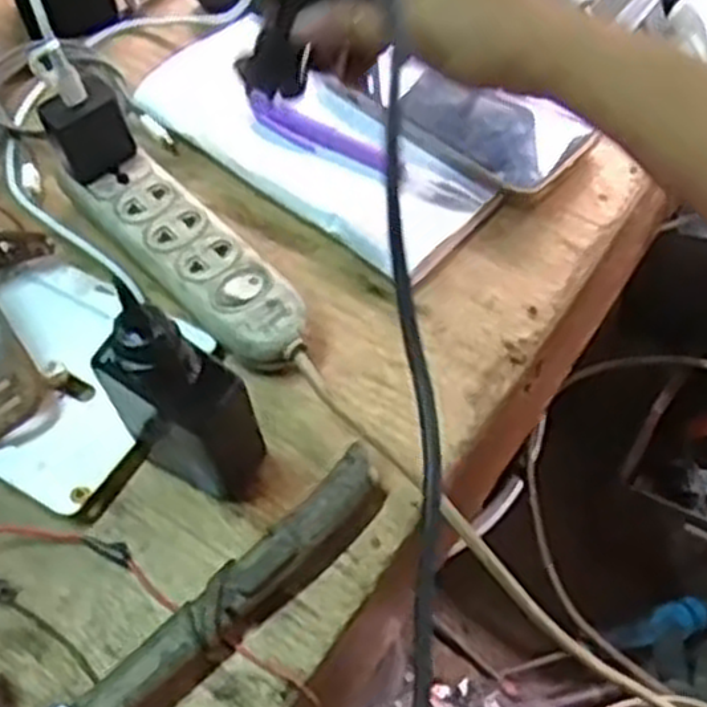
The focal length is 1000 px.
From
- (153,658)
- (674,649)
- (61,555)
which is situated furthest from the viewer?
(674,649)

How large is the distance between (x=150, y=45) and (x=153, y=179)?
0.149 metres

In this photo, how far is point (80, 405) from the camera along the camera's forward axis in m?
0.516

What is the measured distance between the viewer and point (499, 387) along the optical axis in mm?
512

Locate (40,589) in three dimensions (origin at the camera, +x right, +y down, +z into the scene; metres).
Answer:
(-0.142, 0.108, 0.472)

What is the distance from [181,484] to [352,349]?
0.112 m

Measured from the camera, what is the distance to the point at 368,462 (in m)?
0.474

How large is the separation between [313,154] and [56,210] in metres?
0.145

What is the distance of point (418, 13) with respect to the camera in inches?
16.42

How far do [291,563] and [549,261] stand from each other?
0.221 m

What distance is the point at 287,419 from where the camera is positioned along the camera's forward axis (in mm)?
508

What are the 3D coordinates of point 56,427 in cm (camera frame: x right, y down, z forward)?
(-14.4, 3.7, 50.9)

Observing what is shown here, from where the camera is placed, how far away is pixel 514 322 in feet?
1.741

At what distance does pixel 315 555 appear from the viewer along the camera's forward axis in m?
0.464

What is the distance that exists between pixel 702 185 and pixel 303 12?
18.1cm

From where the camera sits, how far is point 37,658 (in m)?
0.454

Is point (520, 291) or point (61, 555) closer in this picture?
point (61, 555)

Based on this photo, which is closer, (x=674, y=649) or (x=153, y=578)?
(x=153, y=578)

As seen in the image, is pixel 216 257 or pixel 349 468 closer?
pixel 349 468

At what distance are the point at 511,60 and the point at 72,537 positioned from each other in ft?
0.956

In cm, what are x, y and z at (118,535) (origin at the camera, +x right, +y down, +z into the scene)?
(-10.9, 8.6, 48.1)

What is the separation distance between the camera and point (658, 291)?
0.900m

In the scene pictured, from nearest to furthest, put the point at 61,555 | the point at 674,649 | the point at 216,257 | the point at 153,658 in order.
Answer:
the point at 153,658, the point at 61,555, the point at 216,257, the point at 674,649
